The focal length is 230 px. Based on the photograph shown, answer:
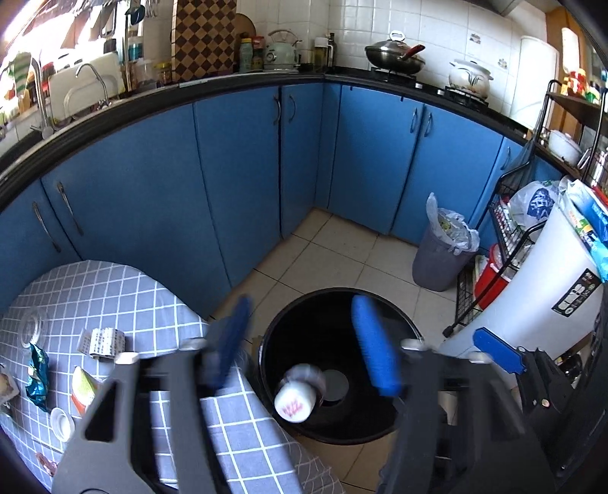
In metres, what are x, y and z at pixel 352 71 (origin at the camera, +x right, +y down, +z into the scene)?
(0.317, -1.118, 1.197)

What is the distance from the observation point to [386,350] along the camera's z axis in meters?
0.075

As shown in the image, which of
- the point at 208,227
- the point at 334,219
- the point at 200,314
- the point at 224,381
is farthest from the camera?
the point at 334,219

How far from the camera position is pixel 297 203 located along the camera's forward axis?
115.2cm

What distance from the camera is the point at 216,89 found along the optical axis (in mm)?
465

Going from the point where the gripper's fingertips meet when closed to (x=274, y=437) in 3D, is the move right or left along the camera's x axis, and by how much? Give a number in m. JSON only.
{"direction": "left", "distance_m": 0.022}

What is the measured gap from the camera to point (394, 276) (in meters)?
1.063

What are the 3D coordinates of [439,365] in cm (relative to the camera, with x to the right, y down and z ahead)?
(4.8, 4.3, 6.5)

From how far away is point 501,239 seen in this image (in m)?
0.591

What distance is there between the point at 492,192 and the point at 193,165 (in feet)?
3.730

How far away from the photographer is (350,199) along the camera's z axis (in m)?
1.224

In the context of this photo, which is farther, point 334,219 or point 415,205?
point 334,219

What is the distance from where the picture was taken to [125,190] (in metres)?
0.370

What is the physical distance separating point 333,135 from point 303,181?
0.892 ft

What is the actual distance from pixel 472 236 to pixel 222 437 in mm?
1036

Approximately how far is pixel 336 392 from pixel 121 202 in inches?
22.93

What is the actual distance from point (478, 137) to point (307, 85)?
29.20 inches

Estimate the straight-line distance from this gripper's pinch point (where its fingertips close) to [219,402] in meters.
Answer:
0.123

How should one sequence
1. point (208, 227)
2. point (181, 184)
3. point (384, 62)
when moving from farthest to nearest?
point (384, 62) > point (208, 227) > point (181, 184)

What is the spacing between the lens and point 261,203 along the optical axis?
87.2 cm

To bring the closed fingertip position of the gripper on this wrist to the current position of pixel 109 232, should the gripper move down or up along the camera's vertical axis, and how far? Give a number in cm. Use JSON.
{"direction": "up", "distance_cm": 5.9}

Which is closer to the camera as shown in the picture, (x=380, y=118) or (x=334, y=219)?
(x=380, y=118)

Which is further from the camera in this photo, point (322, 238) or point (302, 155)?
point (322, 238)

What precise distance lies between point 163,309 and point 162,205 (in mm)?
357

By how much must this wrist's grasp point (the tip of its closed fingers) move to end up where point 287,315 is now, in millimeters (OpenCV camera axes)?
(-20, 62, 177)

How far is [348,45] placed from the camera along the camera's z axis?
109.3 cm

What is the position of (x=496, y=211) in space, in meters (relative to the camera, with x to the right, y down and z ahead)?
(0.763, -0.129, 0.687)
